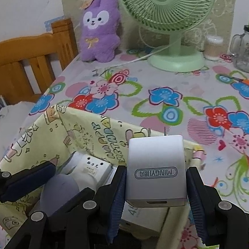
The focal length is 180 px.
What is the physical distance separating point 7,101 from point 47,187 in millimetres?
926

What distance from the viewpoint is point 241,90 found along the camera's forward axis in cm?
36.2

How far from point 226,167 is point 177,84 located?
0.787ft

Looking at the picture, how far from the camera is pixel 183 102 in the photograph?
347mm

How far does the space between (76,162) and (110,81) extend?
0.25m

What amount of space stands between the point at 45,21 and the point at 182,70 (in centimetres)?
54.8

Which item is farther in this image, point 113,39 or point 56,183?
point 113,39

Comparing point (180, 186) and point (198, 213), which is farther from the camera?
point (180, 186)

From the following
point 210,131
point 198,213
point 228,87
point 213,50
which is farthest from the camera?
point 213,50

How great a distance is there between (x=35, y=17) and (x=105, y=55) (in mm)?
373

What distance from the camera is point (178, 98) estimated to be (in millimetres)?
359

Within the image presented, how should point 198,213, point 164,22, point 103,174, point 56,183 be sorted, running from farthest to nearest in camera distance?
1. point 164,22
2. point 103,174
3. point 56,183
4. point 198,213

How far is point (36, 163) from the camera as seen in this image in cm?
21.0

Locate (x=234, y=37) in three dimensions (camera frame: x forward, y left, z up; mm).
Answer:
(471, -360, 304)

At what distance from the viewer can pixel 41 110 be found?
39.5 cm

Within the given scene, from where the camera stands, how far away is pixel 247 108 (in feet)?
1.03

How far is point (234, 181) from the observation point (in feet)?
0.69

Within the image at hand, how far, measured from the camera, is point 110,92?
402 millimetres

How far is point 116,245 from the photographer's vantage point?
16.4cm

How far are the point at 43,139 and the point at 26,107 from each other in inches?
14.99

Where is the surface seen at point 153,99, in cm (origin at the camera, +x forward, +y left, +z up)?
(36.5, -6.0, 5.2)

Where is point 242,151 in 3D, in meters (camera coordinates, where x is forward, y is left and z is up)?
(0.244, -0.192, -0.046)

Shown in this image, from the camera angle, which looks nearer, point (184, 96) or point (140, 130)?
point (140, 130)
